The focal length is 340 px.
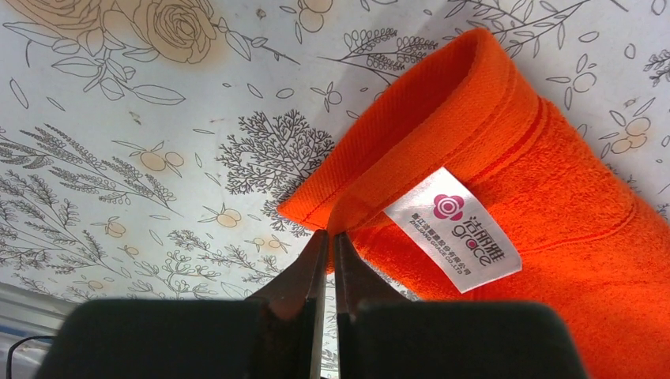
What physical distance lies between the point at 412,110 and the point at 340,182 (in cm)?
4.6

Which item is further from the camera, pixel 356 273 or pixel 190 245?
pixel 190 245

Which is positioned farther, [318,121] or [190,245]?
[190,245]

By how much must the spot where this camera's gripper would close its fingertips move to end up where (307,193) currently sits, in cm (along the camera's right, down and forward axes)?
(-1.1, -1.9, 1.5)

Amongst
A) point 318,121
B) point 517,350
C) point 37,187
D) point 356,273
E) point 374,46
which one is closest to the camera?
point 517,350

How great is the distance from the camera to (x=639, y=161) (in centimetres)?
15.4

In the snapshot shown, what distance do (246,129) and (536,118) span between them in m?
0.114

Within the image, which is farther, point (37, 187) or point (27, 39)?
point (37, 187)

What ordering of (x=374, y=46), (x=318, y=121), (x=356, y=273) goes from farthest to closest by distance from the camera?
(x=318, y=121), (x=374, y=46), (x=356, y=273)

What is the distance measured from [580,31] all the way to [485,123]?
4.9 cm

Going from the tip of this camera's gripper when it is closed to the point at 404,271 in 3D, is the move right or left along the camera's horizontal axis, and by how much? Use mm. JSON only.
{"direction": "right", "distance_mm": 33}

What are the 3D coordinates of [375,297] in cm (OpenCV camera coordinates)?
(0.9, 2.4, 7.8)

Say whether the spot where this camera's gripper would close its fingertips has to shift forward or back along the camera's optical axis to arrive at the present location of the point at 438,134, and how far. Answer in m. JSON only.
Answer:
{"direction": "back", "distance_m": 0.031}

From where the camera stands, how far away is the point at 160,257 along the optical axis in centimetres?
20.9

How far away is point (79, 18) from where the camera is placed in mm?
120

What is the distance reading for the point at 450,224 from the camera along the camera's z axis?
12.9 cm

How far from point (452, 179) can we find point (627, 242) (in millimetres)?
98

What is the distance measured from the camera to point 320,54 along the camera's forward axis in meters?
0.127

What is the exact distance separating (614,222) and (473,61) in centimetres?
10.0

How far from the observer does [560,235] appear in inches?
5.90

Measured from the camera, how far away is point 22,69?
0.437 feet

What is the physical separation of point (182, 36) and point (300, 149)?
0.063 m

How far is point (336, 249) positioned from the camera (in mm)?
119

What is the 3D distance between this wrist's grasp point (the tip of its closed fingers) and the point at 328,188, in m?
0.024

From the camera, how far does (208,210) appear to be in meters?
0.181

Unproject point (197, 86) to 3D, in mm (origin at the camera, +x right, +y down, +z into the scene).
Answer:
(-56, -43, 136)

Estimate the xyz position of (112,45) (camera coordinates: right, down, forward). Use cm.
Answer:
(-8.4, -5.5, 12.6)
